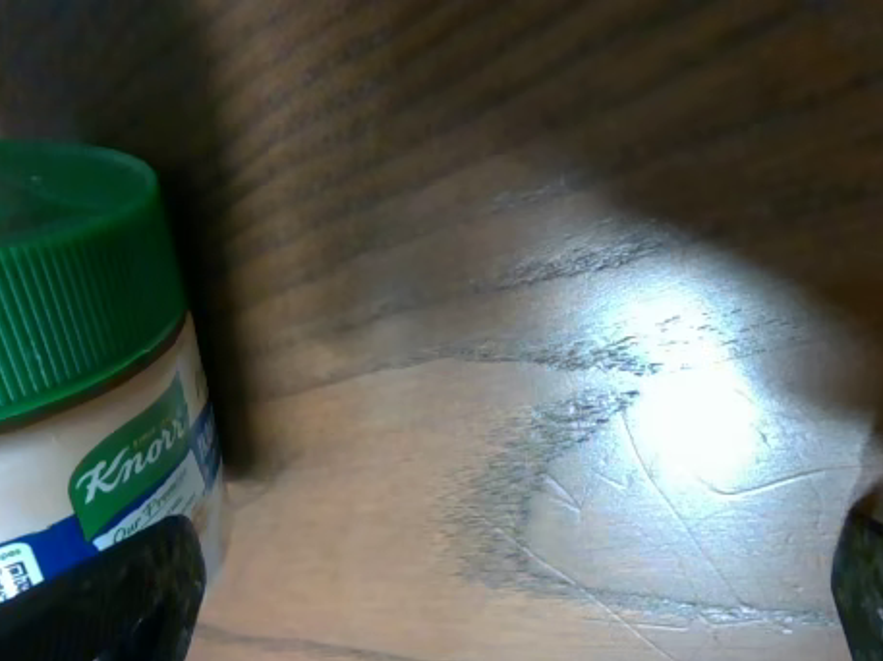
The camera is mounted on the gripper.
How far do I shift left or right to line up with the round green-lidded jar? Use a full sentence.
The horizontal offset in the image from the tool tip to the round green-lidded jar is 61 mm to the left.

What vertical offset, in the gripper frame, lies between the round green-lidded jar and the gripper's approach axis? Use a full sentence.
Looking through the wrist camera, the vertical separation between the gripper's forward line and the round green-lidded jar is 23 mm up.

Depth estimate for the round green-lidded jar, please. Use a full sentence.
In camera coordinates, the round green-lidded jar has a depth of 85 mm.

